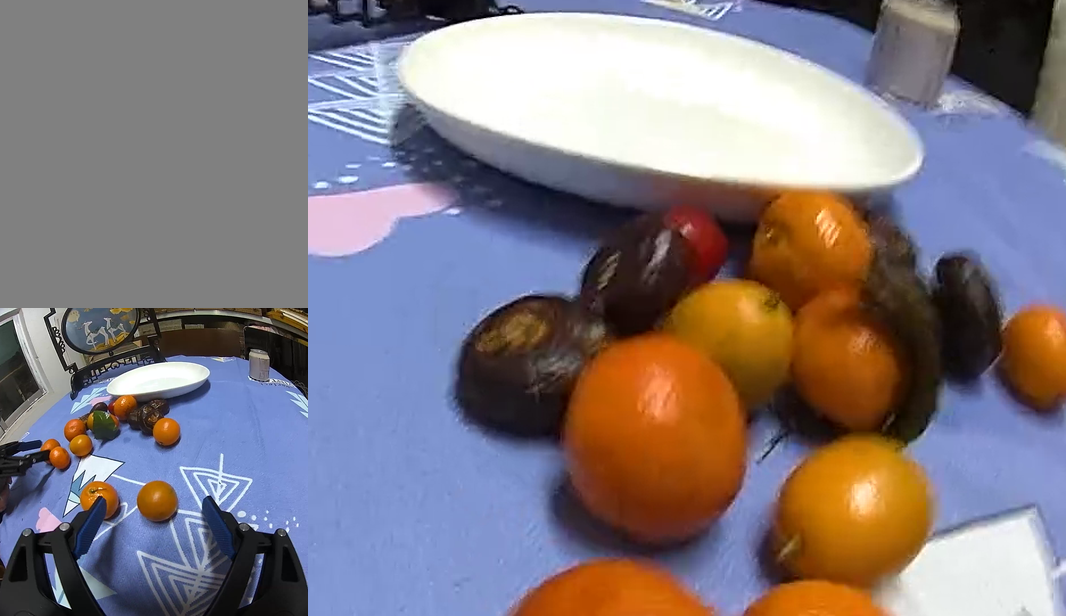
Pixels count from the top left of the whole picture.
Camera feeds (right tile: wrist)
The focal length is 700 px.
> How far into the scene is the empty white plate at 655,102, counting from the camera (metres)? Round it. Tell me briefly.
It's about 0.39 metres away.
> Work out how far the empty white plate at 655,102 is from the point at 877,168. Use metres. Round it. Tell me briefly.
I get 0.13 metres.
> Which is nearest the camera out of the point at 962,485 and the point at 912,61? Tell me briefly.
It looks like the point at 962,485 is nearer.
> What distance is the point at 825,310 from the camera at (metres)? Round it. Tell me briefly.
0.20 metres, roughly.
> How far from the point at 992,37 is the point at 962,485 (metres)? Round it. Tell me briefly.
roughly 1.49 metres
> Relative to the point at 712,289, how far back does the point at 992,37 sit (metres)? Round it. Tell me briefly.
About 1.19 metres.
